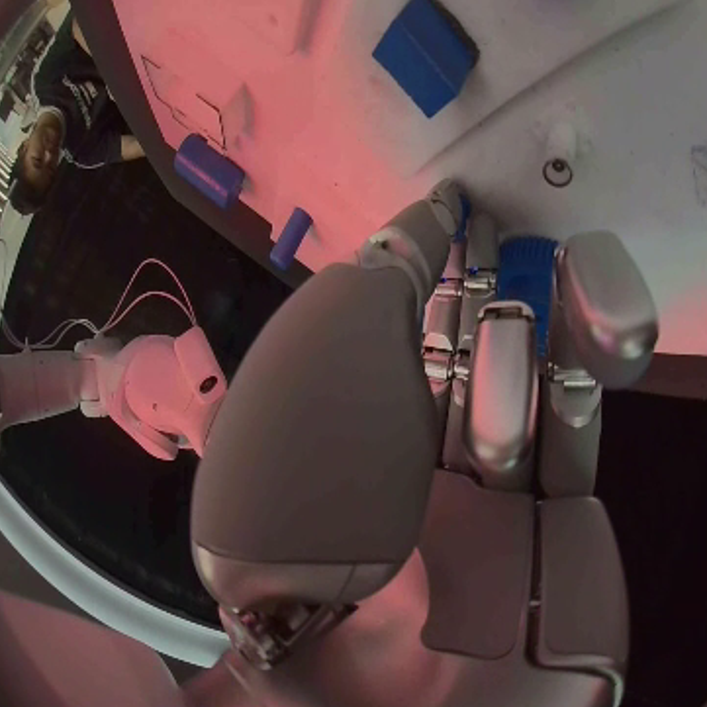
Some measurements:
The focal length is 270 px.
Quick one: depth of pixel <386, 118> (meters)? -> About 0.086m from the camera.
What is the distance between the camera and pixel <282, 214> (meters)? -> Pixel <282, 214> sits about 0.213m away.
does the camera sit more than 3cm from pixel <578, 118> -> yep
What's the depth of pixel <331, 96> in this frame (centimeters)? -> The depth is 9.2cm.
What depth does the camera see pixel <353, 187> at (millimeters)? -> It's 143mm away.
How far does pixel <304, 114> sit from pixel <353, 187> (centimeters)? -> It's about 4.5cm.
